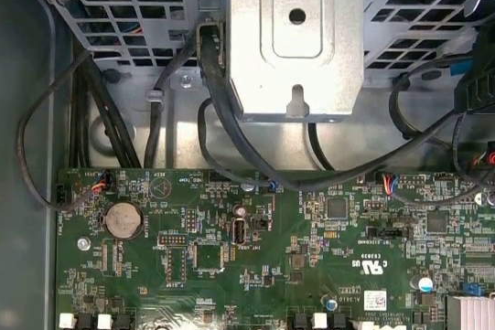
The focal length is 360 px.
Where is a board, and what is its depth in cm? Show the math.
Pixel: (221, 256)
Endpoints: (56, 282), (445, 298)
Size in pixels = √((445 - 56)² + (298 - 282)²) = 389 px
True size ≈ 22.5 cm
Depth = focal length × true size / size in pixels = 360 × 22.5 / 389 = 20.8 cm
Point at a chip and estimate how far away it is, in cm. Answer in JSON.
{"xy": [337, 210], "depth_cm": 20.9}
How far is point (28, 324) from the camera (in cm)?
18.4
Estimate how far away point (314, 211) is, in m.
0.210
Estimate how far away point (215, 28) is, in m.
0.151
